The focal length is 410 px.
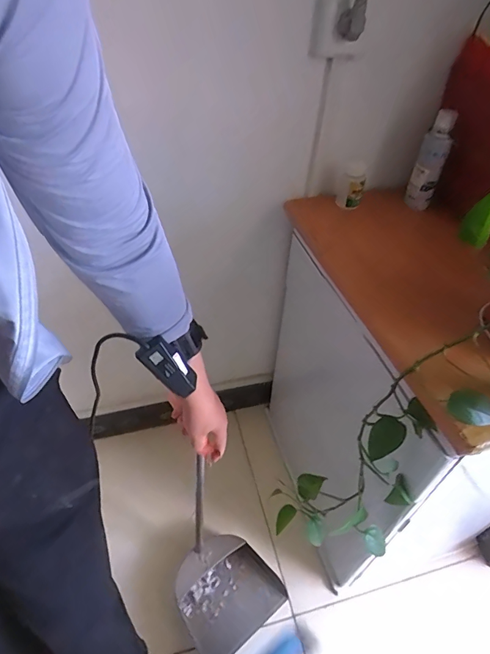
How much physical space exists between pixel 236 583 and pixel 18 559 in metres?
0.72

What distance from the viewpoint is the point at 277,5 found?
690 mm

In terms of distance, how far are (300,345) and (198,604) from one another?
2.253ft

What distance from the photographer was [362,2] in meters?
0.61

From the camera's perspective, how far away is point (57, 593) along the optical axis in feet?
1.72

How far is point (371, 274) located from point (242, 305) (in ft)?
1.26

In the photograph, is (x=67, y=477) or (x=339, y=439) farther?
(x=339, y=439)

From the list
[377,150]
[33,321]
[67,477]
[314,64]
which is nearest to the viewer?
[33,321]

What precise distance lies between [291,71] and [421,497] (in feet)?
2.44

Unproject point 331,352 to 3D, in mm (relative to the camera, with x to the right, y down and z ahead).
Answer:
(193, 58, 912)

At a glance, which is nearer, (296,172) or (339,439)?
(296,172)

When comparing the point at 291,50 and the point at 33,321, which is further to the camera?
the point at 291,50

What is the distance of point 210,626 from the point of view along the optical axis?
972 mm

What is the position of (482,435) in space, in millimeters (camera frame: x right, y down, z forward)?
(281, 128, 481)

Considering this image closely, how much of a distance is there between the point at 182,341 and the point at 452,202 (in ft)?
2.41

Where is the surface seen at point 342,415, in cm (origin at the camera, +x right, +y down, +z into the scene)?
(23.5, 21.2, 98.1)

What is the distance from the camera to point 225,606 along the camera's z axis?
1006 millimetres

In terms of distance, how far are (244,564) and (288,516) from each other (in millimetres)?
276

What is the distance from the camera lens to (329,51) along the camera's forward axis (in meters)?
0.67

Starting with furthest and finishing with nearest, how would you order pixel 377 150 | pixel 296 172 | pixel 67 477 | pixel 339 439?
1. pixel 339 439
2. pixel 377 150
3. pixel 296 172
4. pixel 67 477

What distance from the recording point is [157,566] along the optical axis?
118.4 centimetres

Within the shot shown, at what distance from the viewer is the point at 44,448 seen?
432 millimetres

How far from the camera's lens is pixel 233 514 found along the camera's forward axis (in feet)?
3.94
